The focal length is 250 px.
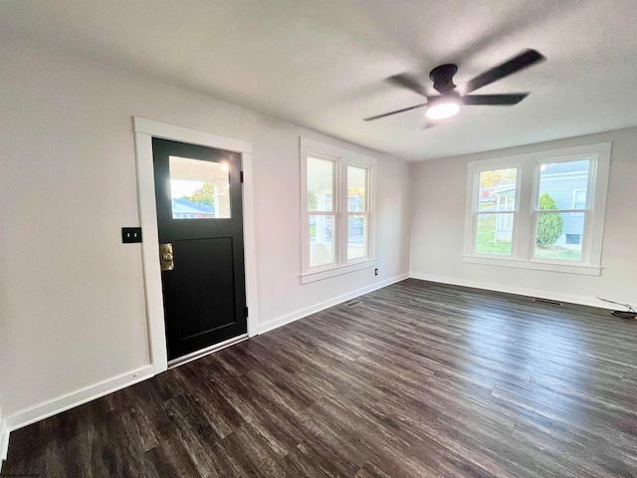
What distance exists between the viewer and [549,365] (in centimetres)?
223

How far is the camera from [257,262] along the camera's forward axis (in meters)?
2.84

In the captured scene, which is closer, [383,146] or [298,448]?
[298,448]

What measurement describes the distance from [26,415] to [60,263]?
992mm

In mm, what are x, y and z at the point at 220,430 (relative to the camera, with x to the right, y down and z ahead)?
(-620, 1212, 1595)

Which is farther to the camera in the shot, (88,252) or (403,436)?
(88,252)

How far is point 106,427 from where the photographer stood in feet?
5.31

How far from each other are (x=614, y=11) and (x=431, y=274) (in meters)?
4.48

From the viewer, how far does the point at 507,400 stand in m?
1.82

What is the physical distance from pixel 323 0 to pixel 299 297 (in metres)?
2.87

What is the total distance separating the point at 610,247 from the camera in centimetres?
358

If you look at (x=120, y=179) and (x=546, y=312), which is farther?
(x=546, y=312)

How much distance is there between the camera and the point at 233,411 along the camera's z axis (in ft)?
5.74

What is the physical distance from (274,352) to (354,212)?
8.27ft

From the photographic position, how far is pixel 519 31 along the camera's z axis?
1553 mm

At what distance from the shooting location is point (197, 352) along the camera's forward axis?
2459 millimetres

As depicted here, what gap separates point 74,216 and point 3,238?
1.14 feet

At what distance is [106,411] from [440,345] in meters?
2.87

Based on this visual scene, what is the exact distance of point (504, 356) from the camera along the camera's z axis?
2402 mm

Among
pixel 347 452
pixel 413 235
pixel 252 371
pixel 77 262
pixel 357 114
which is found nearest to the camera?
pixel 347 452

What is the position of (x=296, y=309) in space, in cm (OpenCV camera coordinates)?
(-29, 92, 331)

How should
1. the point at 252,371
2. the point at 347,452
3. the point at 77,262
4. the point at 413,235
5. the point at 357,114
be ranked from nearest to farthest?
1. the point at 347,452
2. the point at 77,262
3. the point at 252,371
4. the point at 357,114
5. the point at 413,235

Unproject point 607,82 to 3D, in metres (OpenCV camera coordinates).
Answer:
(2.44, -1.32, 2.13)
